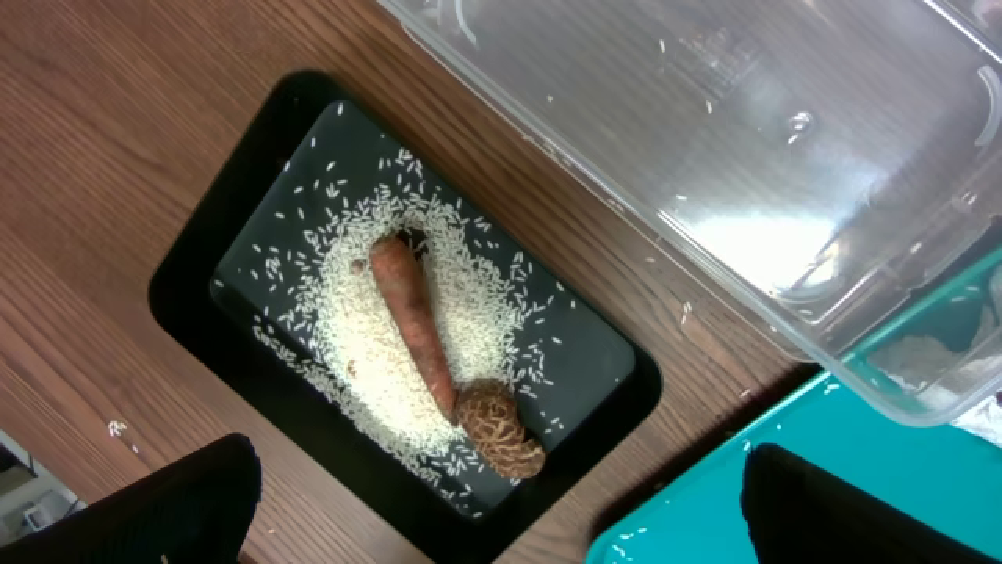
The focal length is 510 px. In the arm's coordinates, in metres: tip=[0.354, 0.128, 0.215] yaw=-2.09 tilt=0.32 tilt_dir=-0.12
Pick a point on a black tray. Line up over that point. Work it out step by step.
Black tray: pixel (310, 126)
Spot straight below the gripper: (546, 282)
Error right in the picture ~ -0.146 m
Error up in the picture ~ 0.093 m
Picture right, in the arm's axes = (cos(yaw), sin(yaw)) = (cos(-2.09), sin(-2.09)) = (-0.496, -0.868)
Picture up, in the arm's axes = (-sin(yaw), cos(yaw)) = (0.868, -0.496)
Move = error right * picture right + error up * picture up = -0.146 * (-0.496, -0.868) + 0.093 * (0.868, -0.496) = (0.153, 0.081) m
Target = tip + move = (0.354, 0.128) + (0.153, 0.081) = (0.507, 0.209) m
Distance to move = sqrt(0.153**2 + 0.081**2) = 0.173 m
Lined up before moving (within 0.02 m)? 0.173 >= 0.02, so no
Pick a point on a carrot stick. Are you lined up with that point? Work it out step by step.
Carrot stick: pixel (398, 274)
Spot straight below the gripper: (546, 282)
Error right in the picture ~ -0.086 m
Error up in the picture ~ 0.005 m
Picture right, in the arm's axes = (cos(yaw), sin(yaw)) = (cos(-2.09), sin(-2.09)) = (-0.496, -0.868)
Picture up, in the arm's axes = (-sin(yaw), cos(yaw)) = (0.868, -0.496)
Move = error right * picture right + error up * picture up = -0.086 * (-0.496, -0.868) + 0.005 * (0.868, -0.496) = (0.047, 0.072) m
Target = tip + move = (0.354, 0.128) + (0.047, 0.072) = (0.401, 0.200) m
Distance to move = sqrt(0.047**2 + 0.072**2) = 0.086 m
Lined up (within 0.02 m)? 0.086 >= 0.02, so no
